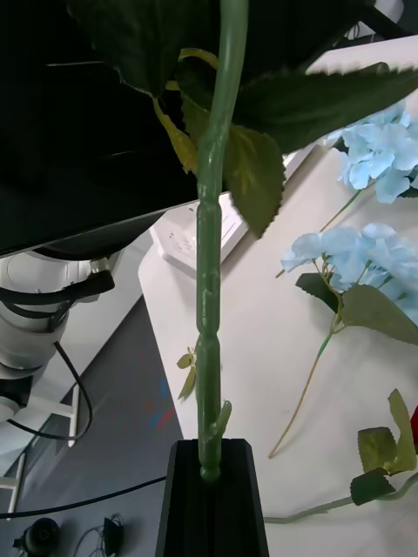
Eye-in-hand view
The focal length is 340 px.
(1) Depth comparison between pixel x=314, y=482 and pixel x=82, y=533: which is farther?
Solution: Pixel x=82, y=533
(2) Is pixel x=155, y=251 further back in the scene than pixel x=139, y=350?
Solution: Nope
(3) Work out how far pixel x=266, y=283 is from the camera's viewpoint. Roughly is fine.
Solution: Roughly 0.6 m
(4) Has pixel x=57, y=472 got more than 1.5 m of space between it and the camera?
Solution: Yep
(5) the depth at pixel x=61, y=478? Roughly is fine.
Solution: Roughly 2.7 m
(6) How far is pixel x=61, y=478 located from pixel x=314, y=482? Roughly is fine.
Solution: Roughly 2.9 m
